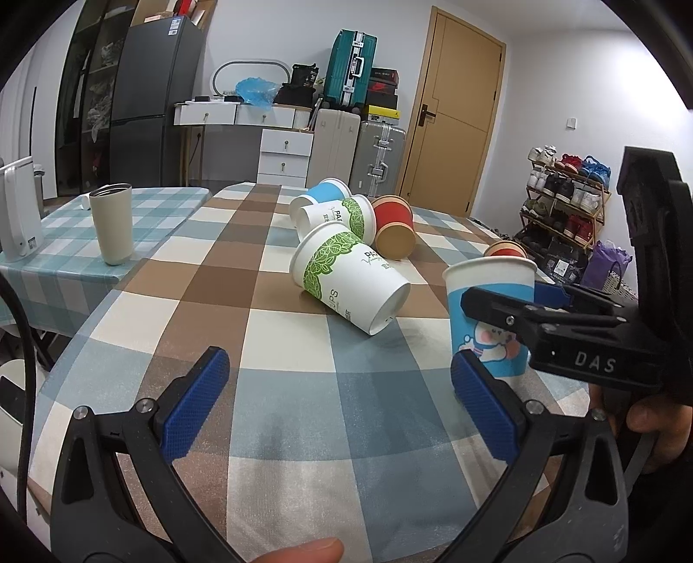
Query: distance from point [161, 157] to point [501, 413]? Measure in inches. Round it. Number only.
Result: 81
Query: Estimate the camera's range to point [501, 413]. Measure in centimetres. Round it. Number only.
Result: 7
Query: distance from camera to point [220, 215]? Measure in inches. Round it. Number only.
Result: 15
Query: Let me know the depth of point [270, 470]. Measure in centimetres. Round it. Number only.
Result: 11
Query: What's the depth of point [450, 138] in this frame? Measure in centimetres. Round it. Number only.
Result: 221
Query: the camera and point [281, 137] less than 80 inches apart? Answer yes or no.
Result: Yes.
